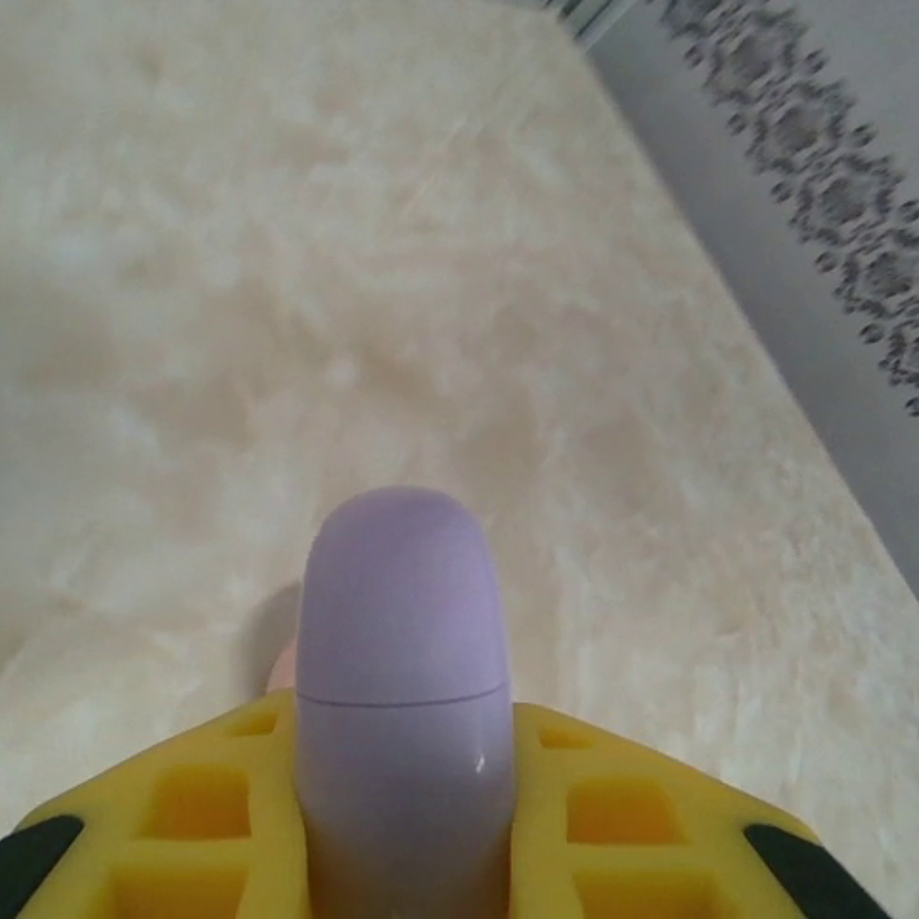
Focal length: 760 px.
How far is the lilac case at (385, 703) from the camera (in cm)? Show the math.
Real size ≈ 1.9 cm
Endpoints: (297, 703), (510, 703)
Apparent size = 510 − 297 = 213 px
Distance from the camera = focal length × real size ÷ apparent size = 760 × 1.9 ÷ 213 = 6.8 cm
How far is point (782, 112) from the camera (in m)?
0.519
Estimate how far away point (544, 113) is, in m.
0.448
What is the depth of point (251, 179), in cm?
27.4
